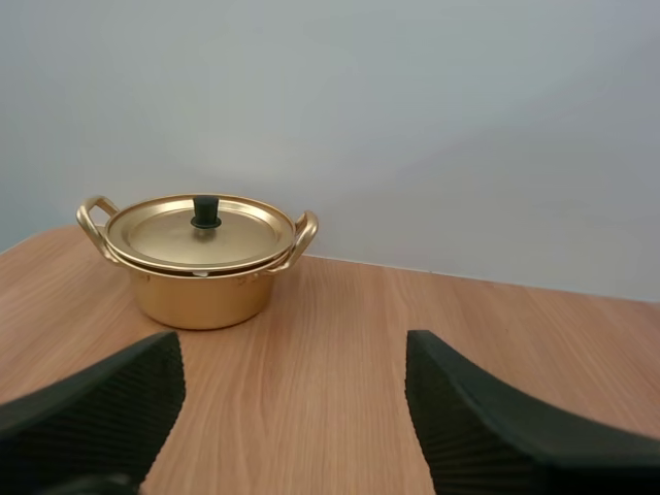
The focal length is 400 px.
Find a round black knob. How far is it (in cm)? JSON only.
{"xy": [204, 219], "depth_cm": 37.3}
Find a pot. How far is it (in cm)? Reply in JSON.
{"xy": [202, 257], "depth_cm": 33.3}
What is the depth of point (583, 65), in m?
0.40
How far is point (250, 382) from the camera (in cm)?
31.4
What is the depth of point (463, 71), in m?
0.41
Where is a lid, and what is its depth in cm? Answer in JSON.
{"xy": [184, 232], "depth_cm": 36.7}
